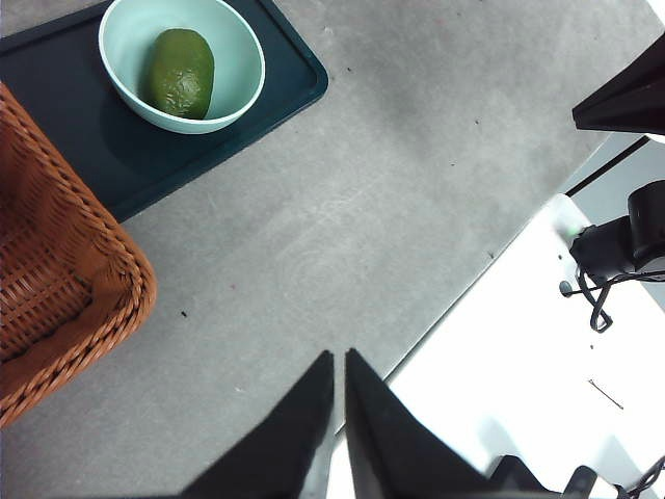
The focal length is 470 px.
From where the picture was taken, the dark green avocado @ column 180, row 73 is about 37 cm away.
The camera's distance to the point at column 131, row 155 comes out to 38 cm.
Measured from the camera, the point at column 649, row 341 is 57 cm away.
